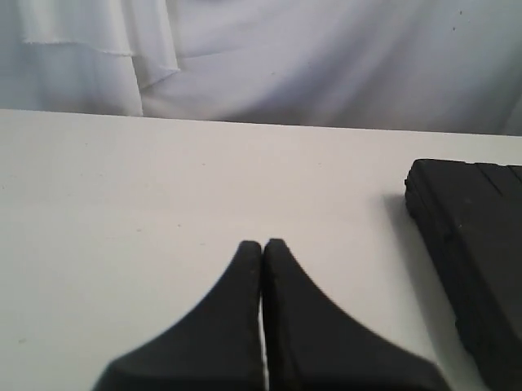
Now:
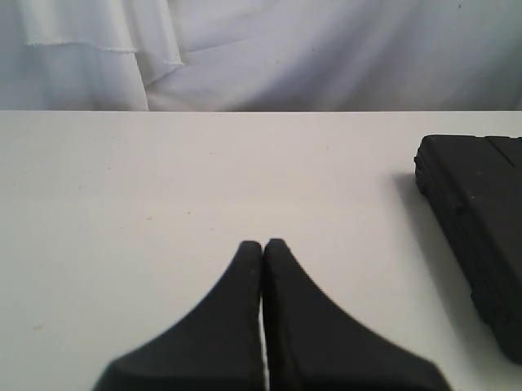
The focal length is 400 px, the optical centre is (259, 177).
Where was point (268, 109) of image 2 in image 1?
[263, 119]
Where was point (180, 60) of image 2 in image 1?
[177, 66]
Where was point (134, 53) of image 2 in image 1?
[131, 56]
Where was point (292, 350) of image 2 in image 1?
on the gripper
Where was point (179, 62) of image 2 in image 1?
[175, 67]
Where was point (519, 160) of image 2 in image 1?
[506, 190]
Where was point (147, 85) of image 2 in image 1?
[142, 89]
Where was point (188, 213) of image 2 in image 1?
[180, 225]
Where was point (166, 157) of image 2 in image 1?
[160, 166]
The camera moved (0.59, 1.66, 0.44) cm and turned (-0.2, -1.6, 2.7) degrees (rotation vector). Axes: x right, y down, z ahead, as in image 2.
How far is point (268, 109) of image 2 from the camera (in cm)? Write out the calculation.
Match in image 1: (263, 119)
Lens distortion: small
Corrected for the turn = (263, 119) rotated by (0.2, 1.6, -2.7) degrees = (271, 117)
Disparity in y = 117 - 109 = 8 px, too small to triangulate
Depth by eye ≈ 91.2 cm
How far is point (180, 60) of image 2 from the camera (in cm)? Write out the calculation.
Match in image 1: (177, 66)
Lens distortion: small
Corrected for the turn = (177, 66) rotated by (0.2, 1.6, -2.7) degrees = (183, 69)
Disparity in y = 69 - 60 = 9 px, too small to triangulate
Depth by eye ≈ 86.2 cm
